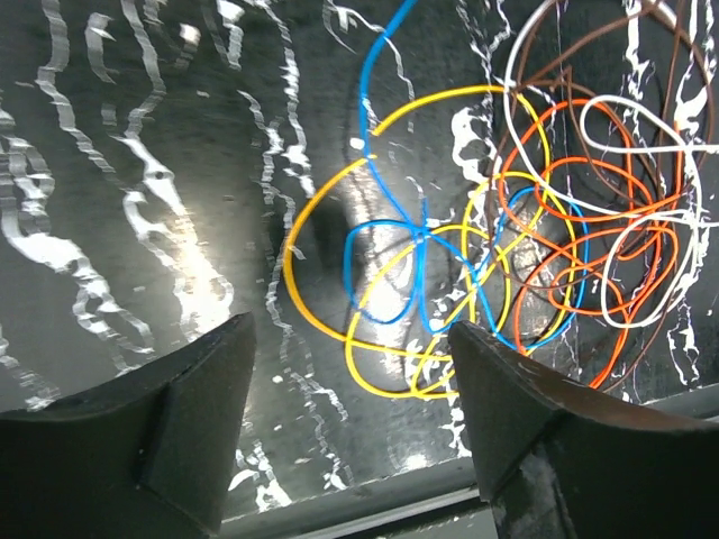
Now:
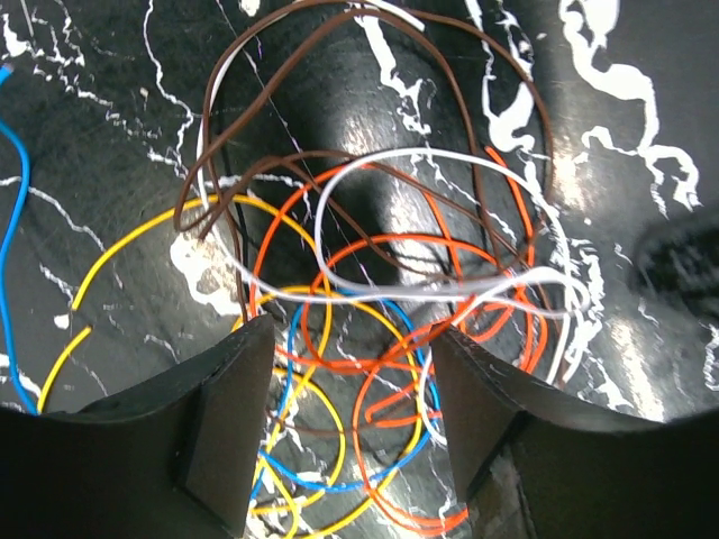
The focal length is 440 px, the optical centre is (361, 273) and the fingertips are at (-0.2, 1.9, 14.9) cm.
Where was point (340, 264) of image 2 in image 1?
[556, 169]
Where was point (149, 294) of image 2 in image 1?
[426, 145]
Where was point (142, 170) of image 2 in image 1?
[462, 53]
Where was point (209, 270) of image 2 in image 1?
[473, 142]
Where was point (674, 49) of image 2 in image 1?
out of view
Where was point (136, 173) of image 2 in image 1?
[458, 54]
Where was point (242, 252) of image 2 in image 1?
[498, 138]
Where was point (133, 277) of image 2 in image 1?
[421, 128]
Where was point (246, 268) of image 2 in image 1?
[497, 151]
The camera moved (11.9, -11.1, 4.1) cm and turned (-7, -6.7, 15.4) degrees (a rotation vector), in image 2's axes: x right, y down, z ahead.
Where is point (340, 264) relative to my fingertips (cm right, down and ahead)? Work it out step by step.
In image 1: (556, 169)
Lens distortion: small
Without the rotation = (556, 169) rotated by (7, 6.7, -15.4) degrees = (585, 41)
Parallax in x = 585 - 340 = 245 px
Pixels from centre = 585 - 361 = 224 px
Depth = (focal length * move right - pixels from centre * move ahead) / parallax = (440 * 11.9 - 224 * 4.1) / 245 = (5236 - 918.4) / 245 = 4317.6 / 245 = 17.6 cm
Right of the camera = (x - centre x) * depth / focal length = (340 - 361) * 17.6 / 440 = -0.8 cm
Down from the camera = (y - centre y) * depth / focal length = (264 - 273) * 17.6 / 440 = -0.4 cm
From the fingertips = (right, down, depth) - fingertips = (-0.8, -0.4, 17.6) - (-0.2, 1.9, 14.9) = (-0.6, -2.3, 2.7) cm
Would closing now pinch that exact spot? no
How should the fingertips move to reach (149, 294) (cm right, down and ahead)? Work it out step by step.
In image 1: (426, 145)
Lens distortion: small
Without the rotation = (426, 145) rotated by (7, 6.7, -15.4) degrees = (437, 61)
Parallax in x = 437 - 149 = 288 px
Pixels from centre = 437 - 361 = 76 px
Depth = (focal length * move right - pixels from centre * move ahead) / parallax = (440 * 11.9 - 76 * 4.1) / 288 = (5236 - 311.6) / 288 = 4924.4 / 288 = 17.1 cm
Right of the camera = (x - centre x) * depth / focal length = (149 - 361) * 17.1 / 440 = -8.2 cm
Down from the camera = (y - centre y) * depth / focal length = (294 - 273) * 17.1 / 440 = 0.8 cm
From the fingertips = (right, down, depth) - fingertips = (-8.2, 0.8, 17.1) - (-0.2, 1.9, 14.9) = (-8.0, -1.1, 2.2) cm
Would closing now pinch that exact spot? no
